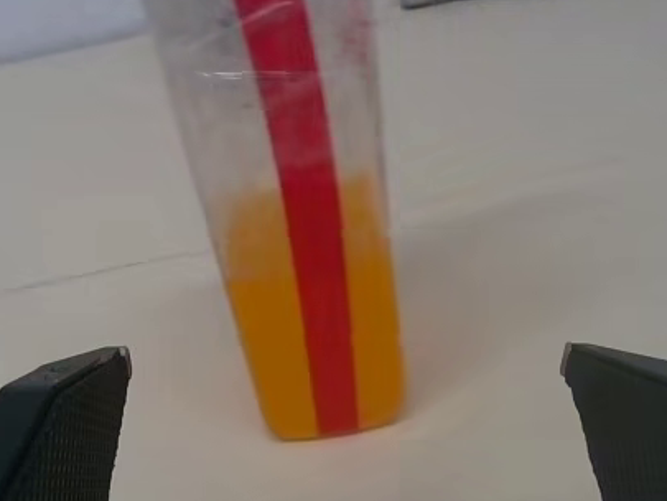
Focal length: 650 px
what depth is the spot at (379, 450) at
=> 17.7 centimetres
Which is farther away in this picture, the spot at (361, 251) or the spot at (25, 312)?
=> The spot at (25, 312)
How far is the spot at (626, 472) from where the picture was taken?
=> 8.5 centimetres
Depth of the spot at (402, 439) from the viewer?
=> 17.9 centimetres
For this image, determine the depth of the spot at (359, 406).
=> 17.4 centimetres
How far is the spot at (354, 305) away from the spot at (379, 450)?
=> 4.8 centimetres
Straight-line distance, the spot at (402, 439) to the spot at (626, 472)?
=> 9.8 centimetres
